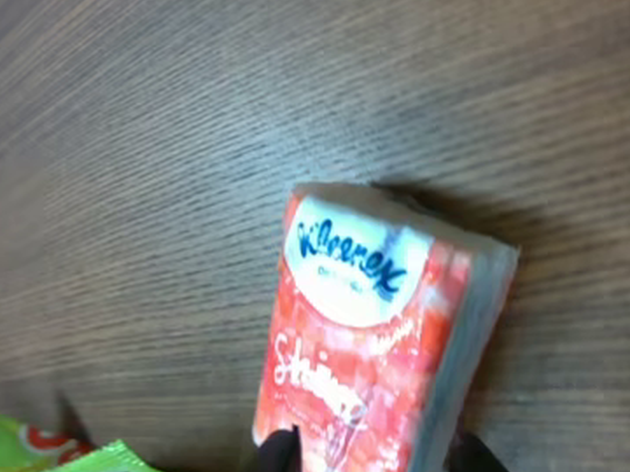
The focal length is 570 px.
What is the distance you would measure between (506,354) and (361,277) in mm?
44

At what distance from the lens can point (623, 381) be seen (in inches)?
4.61

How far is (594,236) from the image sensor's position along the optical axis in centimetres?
11.9

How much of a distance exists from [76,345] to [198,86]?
13.3 centimetres

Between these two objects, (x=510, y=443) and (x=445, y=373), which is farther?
(x=510, y=443)

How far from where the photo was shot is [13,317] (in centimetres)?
29.2

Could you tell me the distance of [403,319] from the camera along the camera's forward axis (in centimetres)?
11.2

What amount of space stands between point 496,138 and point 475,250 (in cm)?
3.7

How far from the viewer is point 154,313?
22.0 cm

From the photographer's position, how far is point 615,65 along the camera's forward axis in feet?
0.37

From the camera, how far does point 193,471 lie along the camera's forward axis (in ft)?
0.70

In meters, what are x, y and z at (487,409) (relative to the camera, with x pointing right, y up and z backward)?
(0.044, -0.044, -0.138)

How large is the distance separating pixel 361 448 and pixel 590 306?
60 millimetres

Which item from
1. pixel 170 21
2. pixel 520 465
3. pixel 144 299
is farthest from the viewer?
pixel 144 299

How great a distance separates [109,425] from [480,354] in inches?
7.11

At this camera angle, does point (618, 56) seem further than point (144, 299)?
No

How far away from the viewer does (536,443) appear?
5.14 inches

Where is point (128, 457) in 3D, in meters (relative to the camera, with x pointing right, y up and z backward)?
(-0.057, -0.068, -0.179)

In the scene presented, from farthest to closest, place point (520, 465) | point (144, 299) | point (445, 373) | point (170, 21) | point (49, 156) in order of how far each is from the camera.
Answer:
point (49, 156) → point (144, 299) → point (170, 21) → point (520, 465) → point (445, 373)

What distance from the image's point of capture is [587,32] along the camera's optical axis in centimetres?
11.7

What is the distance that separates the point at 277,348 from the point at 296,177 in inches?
2.17

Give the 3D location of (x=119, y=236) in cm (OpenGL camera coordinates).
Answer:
(-7.5, -0.1, -23.0)

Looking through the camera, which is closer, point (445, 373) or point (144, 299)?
point (445, 373)
